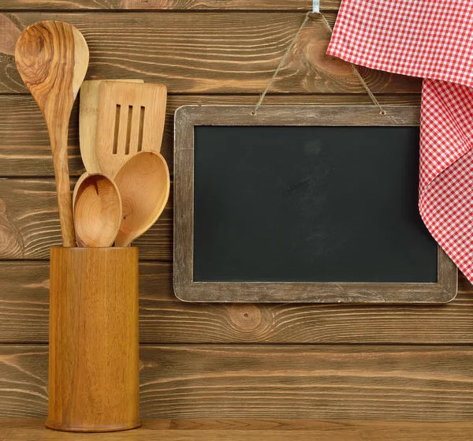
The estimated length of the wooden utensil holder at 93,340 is 6.9 in.
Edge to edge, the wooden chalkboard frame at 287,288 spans 12.8 in.
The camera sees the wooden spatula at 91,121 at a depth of 40.0 in.
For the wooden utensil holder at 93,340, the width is 3.3 in.
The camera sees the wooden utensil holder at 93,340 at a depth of 36.8 in.
